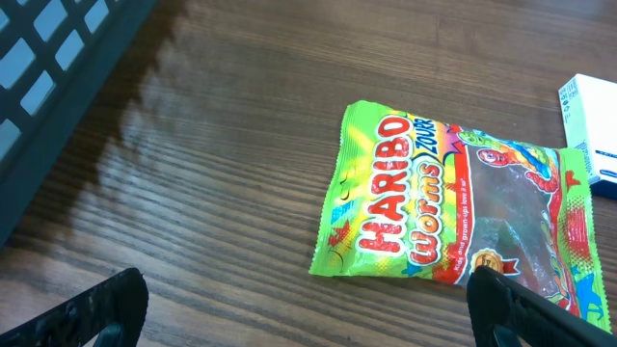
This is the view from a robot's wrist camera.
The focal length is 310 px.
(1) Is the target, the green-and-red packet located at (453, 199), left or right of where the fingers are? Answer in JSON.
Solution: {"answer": "right"}
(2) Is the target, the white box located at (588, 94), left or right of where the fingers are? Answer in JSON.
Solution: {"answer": "right"}
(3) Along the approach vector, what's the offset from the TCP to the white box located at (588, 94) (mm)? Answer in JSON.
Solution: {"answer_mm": 190}
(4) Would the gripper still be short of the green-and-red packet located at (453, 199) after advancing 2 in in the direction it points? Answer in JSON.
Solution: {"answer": true}
